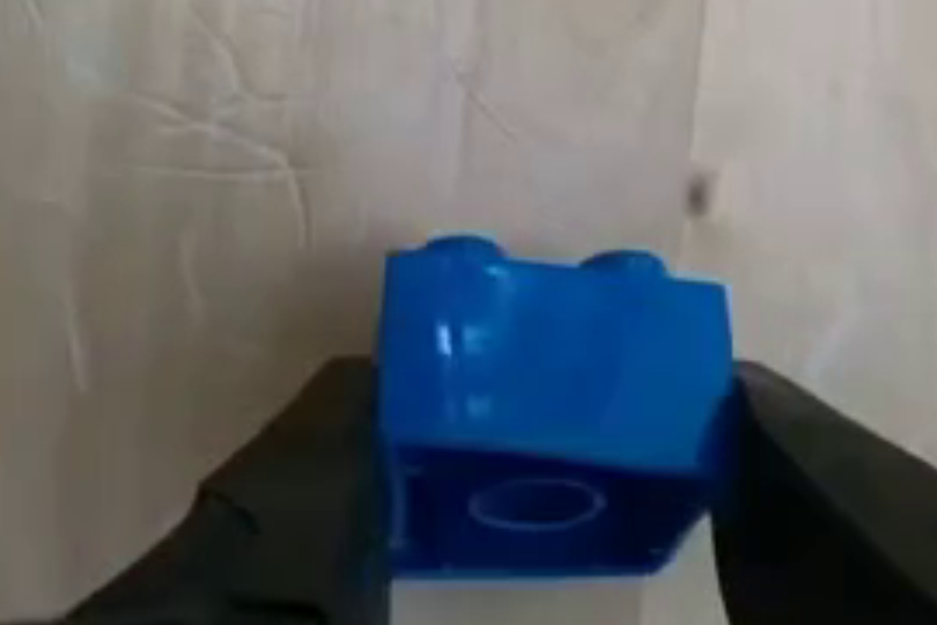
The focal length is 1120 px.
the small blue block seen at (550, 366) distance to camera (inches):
3.6
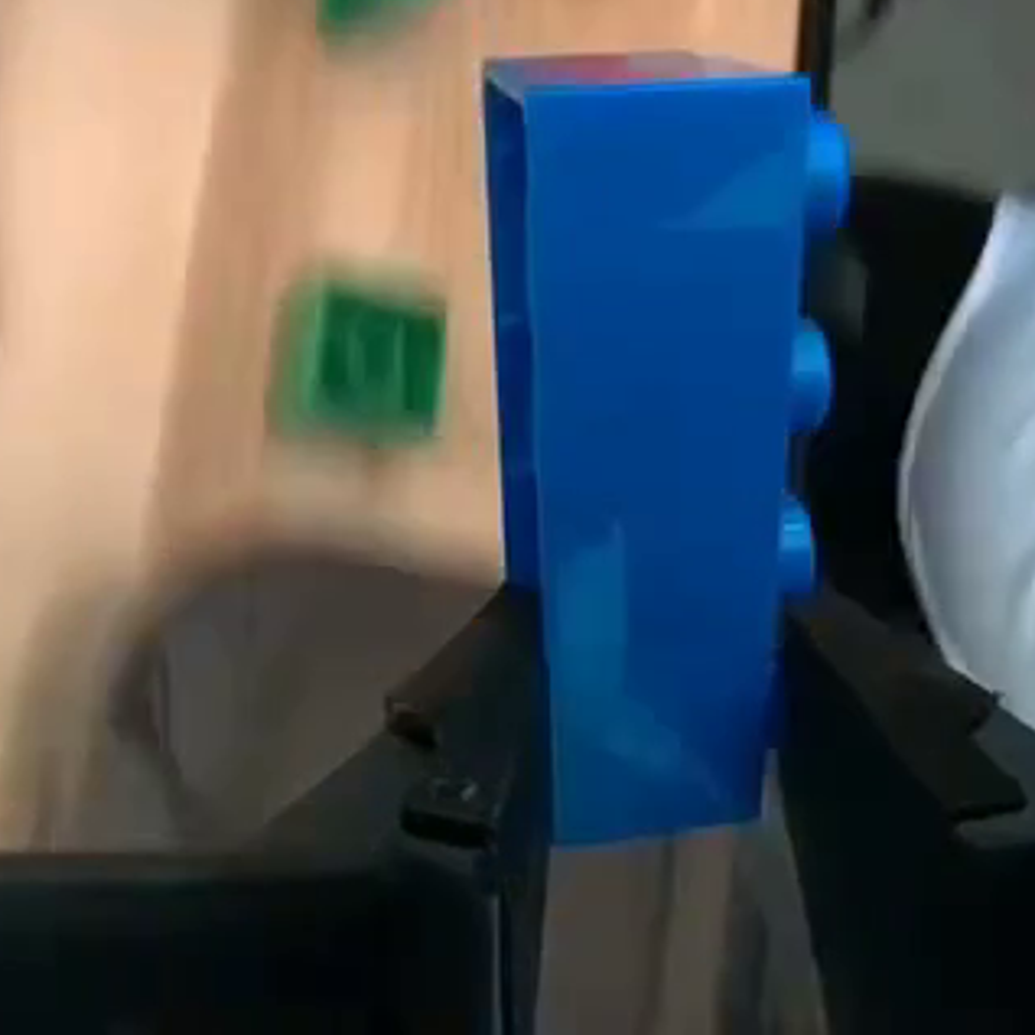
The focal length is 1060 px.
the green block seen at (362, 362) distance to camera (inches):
9.4
